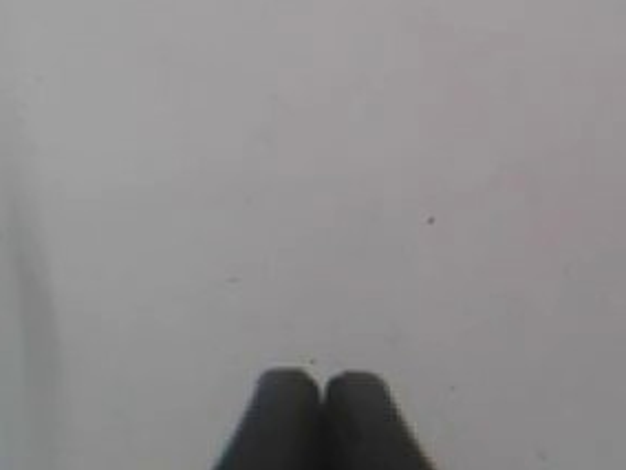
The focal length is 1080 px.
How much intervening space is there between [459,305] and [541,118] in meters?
0.051

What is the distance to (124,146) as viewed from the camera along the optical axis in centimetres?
27.4

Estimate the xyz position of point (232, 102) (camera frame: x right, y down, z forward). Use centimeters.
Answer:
(-2.0, -3.3, 27.3)

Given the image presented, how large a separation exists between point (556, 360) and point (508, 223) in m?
0.037

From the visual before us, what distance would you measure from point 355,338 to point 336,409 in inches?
6.46

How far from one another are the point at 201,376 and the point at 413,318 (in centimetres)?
5.6

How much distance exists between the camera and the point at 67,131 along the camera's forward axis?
0.274m

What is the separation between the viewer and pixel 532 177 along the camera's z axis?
0.896 ft

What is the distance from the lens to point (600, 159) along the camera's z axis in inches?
10.72

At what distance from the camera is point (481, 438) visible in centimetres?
27.9

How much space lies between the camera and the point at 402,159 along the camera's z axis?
10.76 inches

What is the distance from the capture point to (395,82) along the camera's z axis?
10.69 inches

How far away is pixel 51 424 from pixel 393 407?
88 mm

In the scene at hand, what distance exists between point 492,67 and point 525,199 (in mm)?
34

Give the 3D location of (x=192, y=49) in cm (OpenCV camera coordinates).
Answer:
(-3.0, -4.7, 27.2)

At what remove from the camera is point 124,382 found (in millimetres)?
279

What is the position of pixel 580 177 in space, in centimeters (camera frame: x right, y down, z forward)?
(6.7, -1.4, 27.3)

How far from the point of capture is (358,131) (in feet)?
0.895
